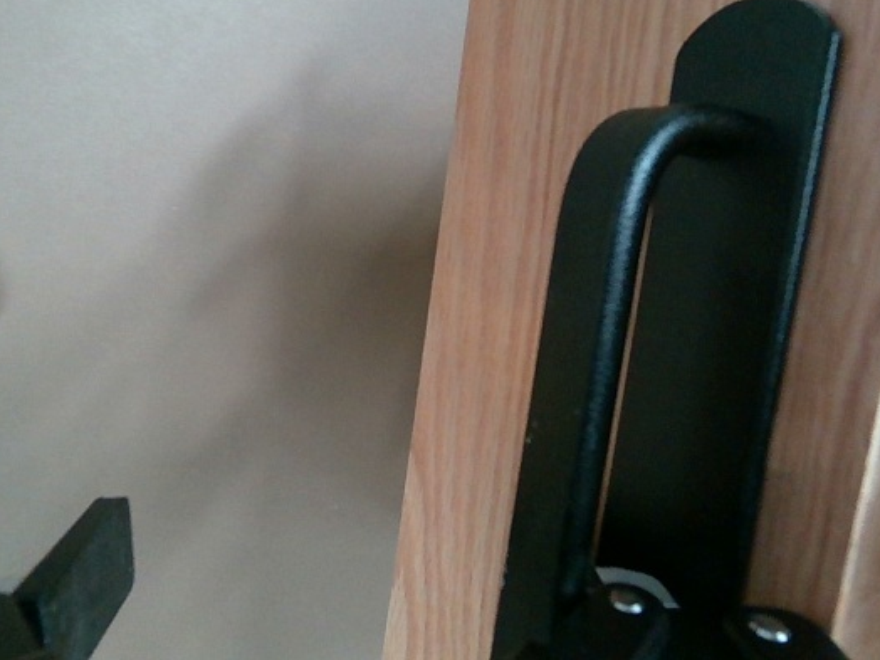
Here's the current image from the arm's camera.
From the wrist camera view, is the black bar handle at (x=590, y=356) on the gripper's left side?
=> No.
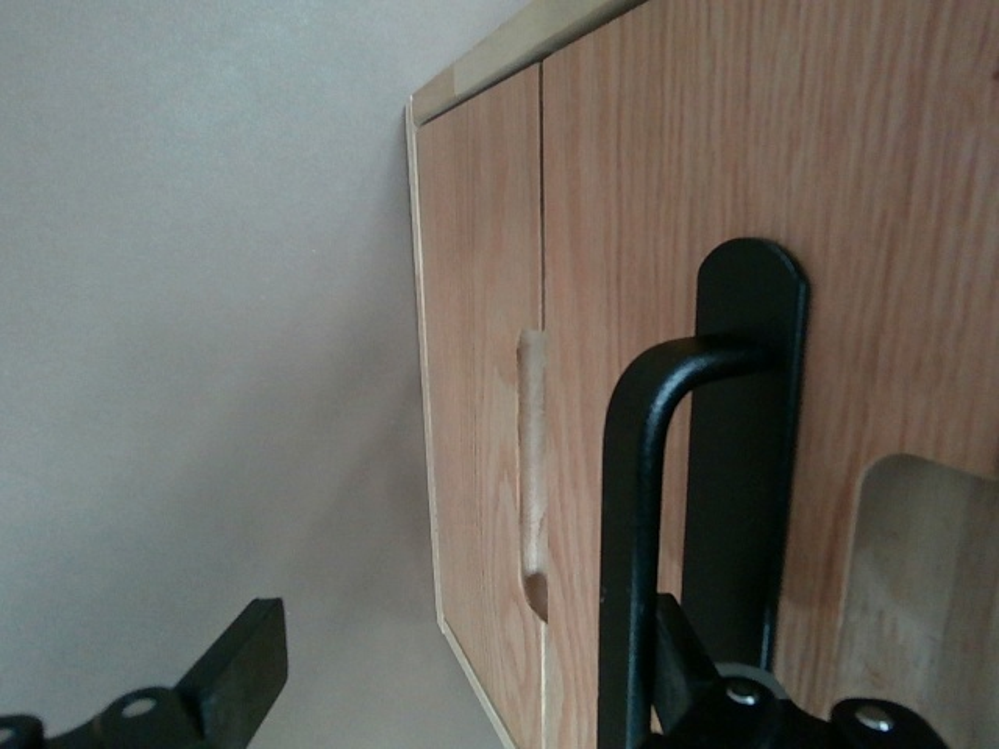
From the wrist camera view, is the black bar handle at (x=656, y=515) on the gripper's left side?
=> No.
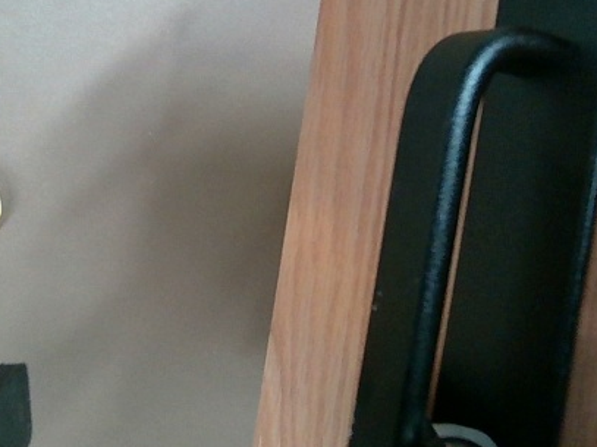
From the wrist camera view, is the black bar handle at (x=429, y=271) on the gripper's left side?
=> No.
